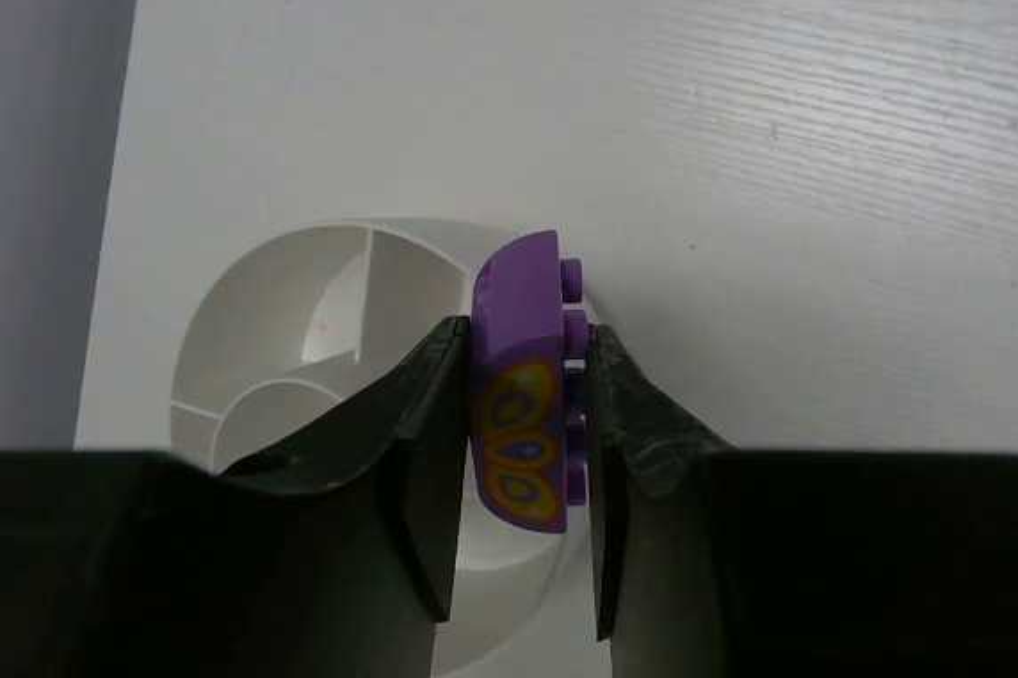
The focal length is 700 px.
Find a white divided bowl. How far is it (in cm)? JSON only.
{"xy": [285, 292], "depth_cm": 27.3}
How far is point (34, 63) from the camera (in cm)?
36.1
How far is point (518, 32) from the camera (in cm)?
29.1
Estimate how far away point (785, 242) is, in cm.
26.3
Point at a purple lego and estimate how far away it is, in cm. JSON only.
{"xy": [524, 392], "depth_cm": 13.3}
